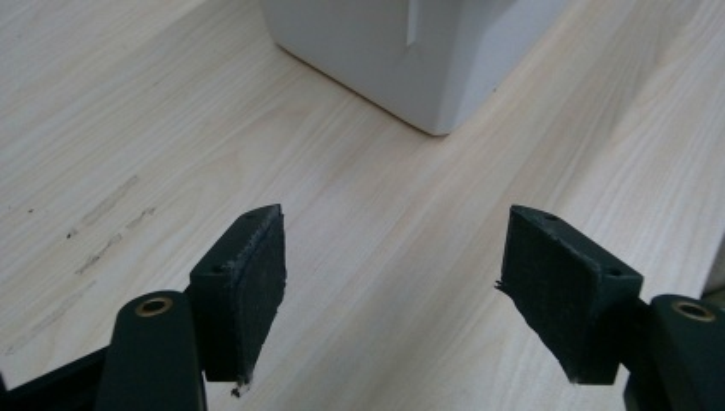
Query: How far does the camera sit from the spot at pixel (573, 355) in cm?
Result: 7.4 centimetres.
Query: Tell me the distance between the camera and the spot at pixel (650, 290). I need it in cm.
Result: 18.7 centimetres.
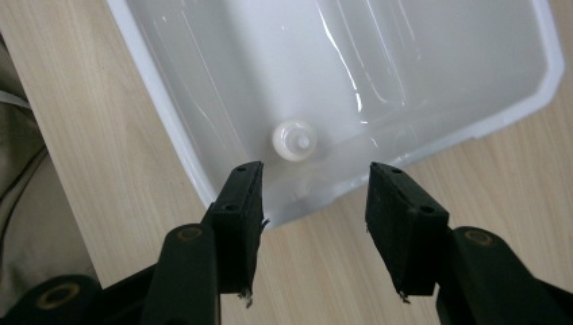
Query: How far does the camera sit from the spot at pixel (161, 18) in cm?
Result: 23.7 centimetres.
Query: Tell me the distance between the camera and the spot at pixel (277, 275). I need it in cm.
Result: 26.5 centimetres.
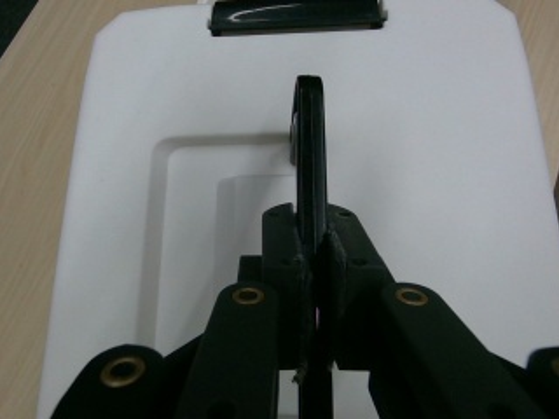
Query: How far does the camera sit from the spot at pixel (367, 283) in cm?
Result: 7.3 centimetres.
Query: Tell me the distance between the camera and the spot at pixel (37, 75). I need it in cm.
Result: 43.6 centimetres.
